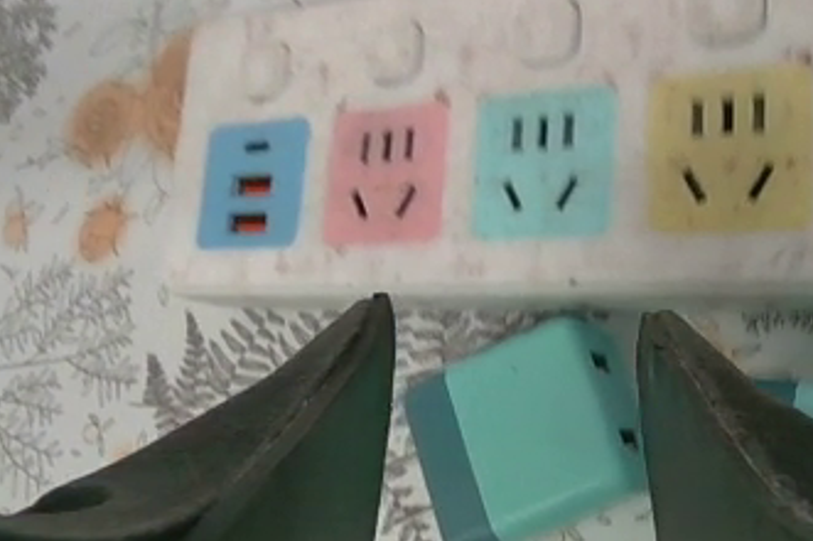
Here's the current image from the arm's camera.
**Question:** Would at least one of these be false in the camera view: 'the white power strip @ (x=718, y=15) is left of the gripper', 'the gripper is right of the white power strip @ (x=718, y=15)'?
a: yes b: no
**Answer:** a: yes

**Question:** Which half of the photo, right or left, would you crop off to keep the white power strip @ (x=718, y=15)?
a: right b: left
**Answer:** b: left

